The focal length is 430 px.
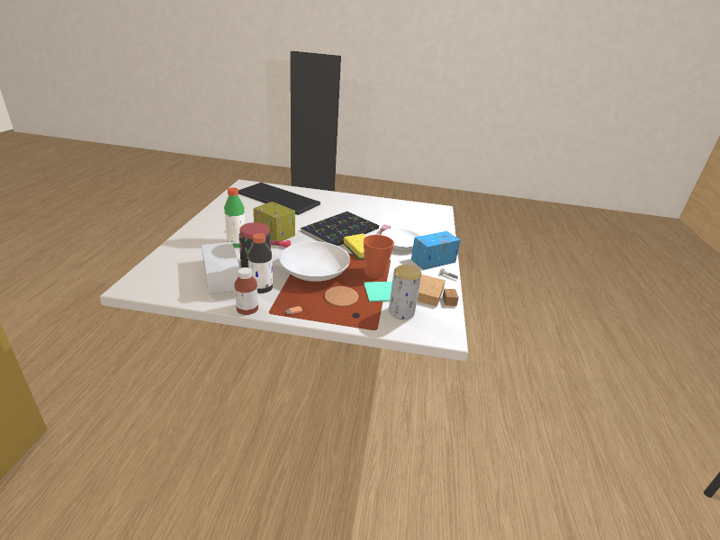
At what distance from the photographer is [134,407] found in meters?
1.828

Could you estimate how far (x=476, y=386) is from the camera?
2083 mm

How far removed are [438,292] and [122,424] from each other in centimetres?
143.4

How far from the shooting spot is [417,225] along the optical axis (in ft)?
5.078

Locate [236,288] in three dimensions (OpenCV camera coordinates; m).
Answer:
(-0.286, 0.043, 1.003)

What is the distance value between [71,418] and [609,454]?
7.266 feet

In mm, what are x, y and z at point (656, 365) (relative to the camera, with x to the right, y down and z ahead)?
(1582, 511, 2316)

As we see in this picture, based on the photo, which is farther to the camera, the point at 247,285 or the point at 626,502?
the point at 626,502

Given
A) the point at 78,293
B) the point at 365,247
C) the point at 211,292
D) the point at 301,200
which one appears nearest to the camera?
the point at 211,292

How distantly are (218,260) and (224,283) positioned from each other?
0.076 meters

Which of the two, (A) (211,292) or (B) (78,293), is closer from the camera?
(A) (211,292)

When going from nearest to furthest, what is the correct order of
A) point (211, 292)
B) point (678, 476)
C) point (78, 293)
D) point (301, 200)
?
point (211, 292) → point (301, 200) → point (678, 476) → point (78, 293)

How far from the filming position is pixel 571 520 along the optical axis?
5.089 ft

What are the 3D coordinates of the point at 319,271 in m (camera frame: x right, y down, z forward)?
(-0.115, 0.004, 1.220)

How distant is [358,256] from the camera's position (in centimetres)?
129.8

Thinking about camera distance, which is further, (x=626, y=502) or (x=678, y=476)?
(x=678, y=476)

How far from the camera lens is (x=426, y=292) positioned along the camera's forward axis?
3.700ft

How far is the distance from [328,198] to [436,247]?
1.979 ft

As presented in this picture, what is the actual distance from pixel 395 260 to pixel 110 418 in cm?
137.0

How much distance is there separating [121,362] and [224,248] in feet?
4.075

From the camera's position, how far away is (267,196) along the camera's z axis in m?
1.630

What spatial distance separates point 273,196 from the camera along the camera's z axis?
1.631 meters

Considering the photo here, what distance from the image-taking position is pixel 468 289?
9.281 feet
